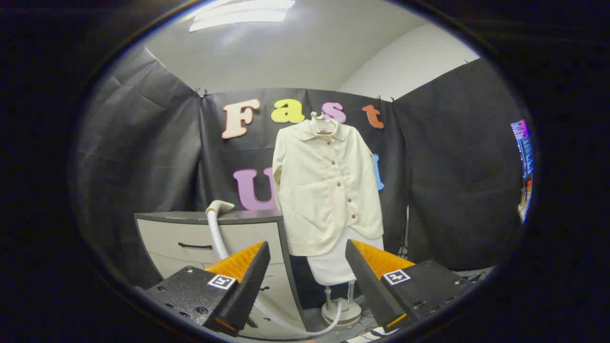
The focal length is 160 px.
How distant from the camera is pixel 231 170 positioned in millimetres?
883

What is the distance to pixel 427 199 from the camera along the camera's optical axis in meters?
0.963

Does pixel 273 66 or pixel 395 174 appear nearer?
pixel 395 174

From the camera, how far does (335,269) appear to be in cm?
51.1

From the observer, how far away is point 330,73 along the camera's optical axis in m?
2.017

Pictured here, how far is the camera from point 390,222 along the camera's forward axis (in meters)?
1.097

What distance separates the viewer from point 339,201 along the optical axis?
561 millimetres

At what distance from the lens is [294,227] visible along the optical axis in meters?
0.522

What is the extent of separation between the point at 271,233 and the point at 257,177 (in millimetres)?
613

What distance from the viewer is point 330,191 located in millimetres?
572

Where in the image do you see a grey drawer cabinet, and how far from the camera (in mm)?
(209, 240), 322 mm

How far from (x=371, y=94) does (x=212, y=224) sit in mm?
2230

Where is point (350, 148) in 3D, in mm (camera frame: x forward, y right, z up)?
(649, 182, 146)

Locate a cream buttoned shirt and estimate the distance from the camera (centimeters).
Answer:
(326,183), 57.5 centimeters

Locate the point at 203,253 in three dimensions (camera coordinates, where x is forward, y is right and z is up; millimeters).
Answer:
(310, -293, -243)

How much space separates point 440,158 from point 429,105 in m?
0.539

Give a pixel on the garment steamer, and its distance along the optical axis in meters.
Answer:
(218,207), 0.383 meters

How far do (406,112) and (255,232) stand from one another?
1.566m

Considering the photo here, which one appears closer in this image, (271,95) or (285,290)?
(285,290)
